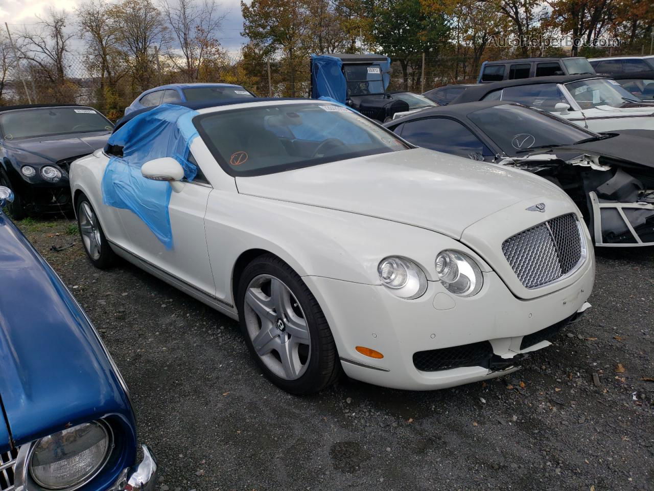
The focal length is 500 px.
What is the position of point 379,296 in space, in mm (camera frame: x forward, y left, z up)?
(2027, -211, -207)

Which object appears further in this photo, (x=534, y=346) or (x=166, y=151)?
(x=166, y=151)

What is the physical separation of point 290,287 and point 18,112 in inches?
272

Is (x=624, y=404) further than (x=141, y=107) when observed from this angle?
No

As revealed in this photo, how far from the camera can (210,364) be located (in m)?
2.93

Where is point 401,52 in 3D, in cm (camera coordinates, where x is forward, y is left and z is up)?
(2970, -442, 1137)

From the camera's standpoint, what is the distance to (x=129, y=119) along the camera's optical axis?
13.5 ft

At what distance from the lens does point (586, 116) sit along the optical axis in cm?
644

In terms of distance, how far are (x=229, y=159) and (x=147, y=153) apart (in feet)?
3.24

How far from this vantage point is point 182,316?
11.7 ft

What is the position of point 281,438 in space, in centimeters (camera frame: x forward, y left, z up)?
(228, 20, -87)

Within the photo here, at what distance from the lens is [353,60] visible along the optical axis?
516 inches

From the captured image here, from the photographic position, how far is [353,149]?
131 inches

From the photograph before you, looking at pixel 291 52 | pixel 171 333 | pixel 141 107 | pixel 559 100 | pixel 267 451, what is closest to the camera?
pixel 267 451

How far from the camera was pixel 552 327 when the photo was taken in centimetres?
239

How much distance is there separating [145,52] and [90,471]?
67.0 ft

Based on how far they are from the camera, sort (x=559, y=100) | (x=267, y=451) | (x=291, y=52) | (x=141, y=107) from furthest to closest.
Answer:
1. (x=291, y=52)
2. (x=141, y=107)
3. (x=559, y=100)
4. (x=267, y=451)

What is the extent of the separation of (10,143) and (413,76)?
18.0 metres

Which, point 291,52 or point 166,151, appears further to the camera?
point 291,52

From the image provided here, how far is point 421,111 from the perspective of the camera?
5.37 meters

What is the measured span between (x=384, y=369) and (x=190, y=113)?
2121 millimetres

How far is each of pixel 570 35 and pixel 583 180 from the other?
2399cm

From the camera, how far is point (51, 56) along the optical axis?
60.3ft
